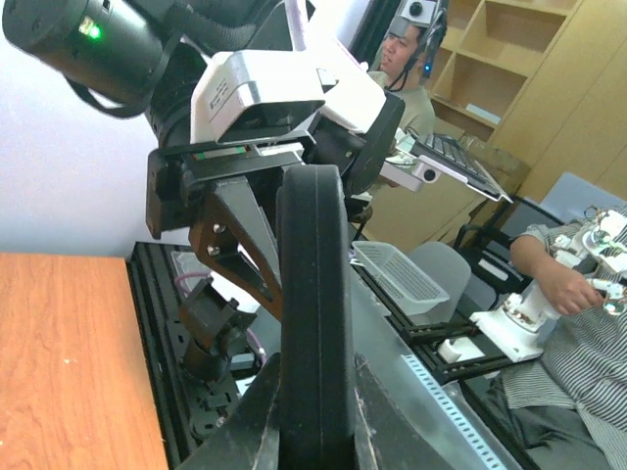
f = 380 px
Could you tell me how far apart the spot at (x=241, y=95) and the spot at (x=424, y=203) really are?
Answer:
112.9 in
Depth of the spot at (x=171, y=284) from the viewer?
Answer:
26.6 in
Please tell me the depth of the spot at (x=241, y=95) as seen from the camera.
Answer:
6.4 in
